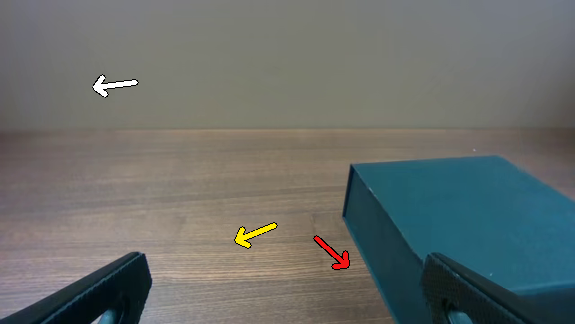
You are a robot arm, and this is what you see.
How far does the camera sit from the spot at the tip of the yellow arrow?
approx. 13 inches
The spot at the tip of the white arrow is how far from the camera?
approx. 22 inches
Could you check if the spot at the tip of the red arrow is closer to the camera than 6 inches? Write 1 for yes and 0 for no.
0
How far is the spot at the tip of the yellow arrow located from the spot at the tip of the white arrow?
approx. 18 inches
